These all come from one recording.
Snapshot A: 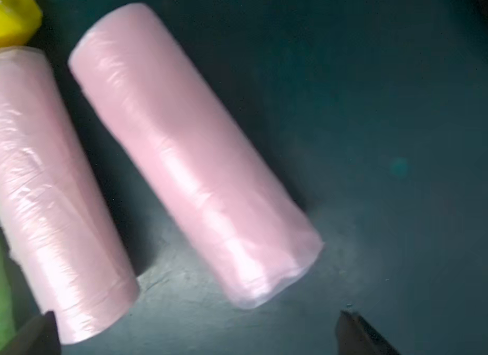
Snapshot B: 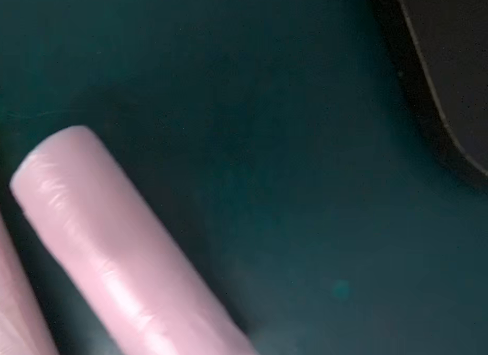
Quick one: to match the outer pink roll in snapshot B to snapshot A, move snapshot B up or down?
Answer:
Up.
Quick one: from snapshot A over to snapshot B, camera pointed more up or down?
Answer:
Up.
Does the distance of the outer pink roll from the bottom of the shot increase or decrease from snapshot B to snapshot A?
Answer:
Increase.
